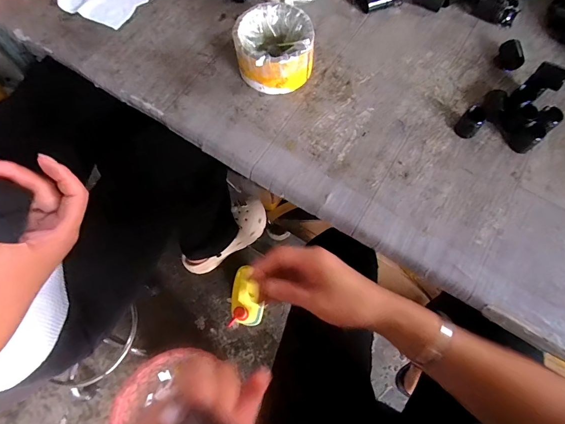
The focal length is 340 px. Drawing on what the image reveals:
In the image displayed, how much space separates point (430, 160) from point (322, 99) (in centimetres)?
13.9

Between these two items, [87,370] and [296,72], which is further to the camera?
[87,370]

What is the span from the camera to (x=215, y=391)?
0.230m

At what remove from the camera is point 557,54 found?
16.24 inches

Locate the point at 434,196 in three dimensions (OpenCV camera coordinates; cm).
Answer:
(15.6, -1.6, 34.0)

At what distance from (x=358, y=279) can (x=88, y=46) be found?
0.416 metres

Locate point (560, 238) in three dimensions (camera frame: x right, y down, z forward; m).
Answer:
(0.275, 0.026, 0.319)

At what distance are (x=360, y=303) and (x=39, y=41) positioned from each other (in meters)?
0.482

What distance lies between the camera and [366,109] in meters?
0.381

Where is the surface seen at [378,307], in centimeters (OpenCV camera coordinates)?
(8.8, 8.7, 30.8)

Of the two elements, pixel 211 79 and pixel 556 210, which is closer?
pixel 556 210

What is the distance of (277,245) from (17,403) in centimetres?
85.4

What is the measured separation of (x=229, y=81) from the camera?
398 millimetres

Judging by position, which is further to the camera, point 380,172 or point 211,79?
point 211,79

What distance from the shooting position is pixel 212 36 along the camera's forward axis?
42.2 cm

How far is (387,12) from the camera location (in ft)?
1.421

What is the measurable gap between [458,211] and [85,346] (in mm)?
544

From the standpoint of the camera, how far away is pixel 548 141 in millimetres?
358

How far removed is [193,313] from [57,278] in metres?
0.624

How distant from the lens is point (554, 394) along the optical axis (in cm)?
27.1

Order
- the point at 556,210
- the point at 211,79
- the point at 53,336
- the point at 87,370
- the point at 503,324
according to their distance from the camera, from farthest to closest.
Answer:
the point at 87,370
the point at 53,336
the point at 211,79
the point at 556,210
the point at 503,324

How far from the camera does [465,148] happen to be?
1.176 feet

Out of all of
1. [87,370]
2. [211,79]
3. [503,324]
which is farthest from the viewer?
[87,370]
